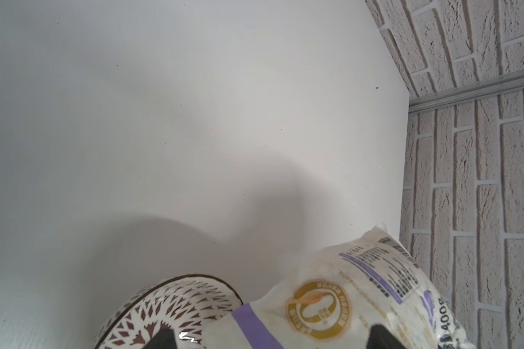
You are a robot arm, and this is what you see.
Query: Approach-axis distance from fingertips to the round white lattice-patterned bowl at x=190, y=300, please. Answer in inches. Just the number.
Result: 2.7
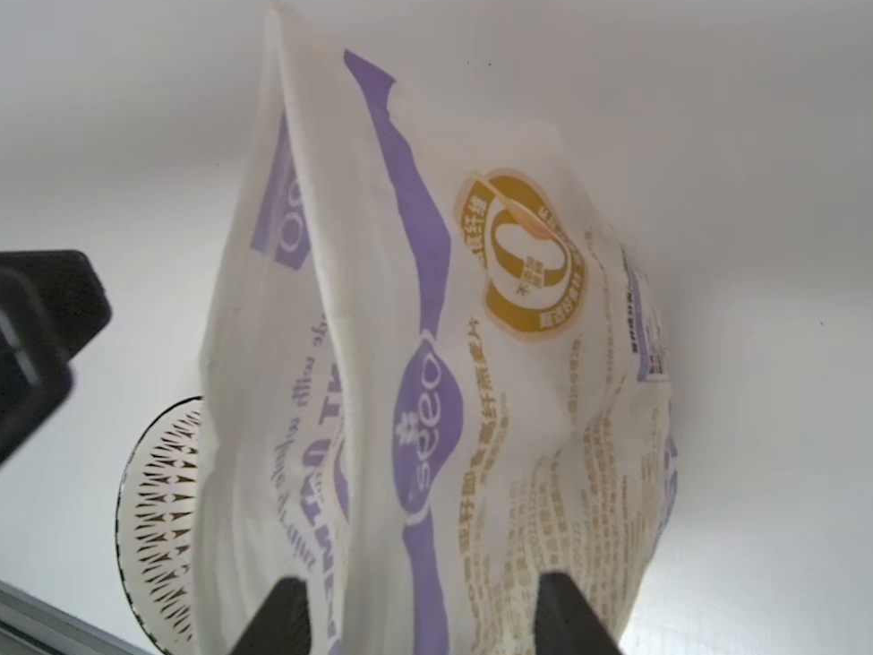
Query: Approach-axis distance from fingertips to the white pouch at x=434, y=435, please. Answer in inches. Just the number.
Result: 1.1
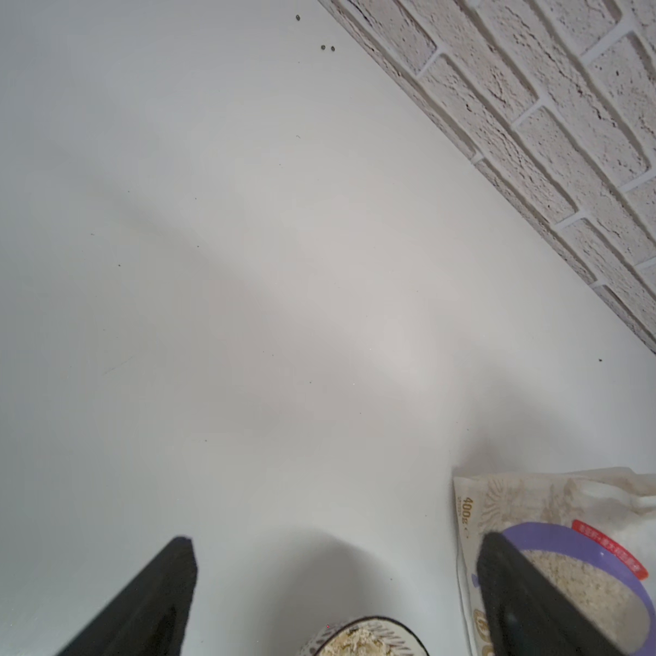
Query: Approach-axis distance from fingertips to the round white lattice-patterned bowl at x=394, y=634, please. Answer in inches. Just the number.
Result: 2.3
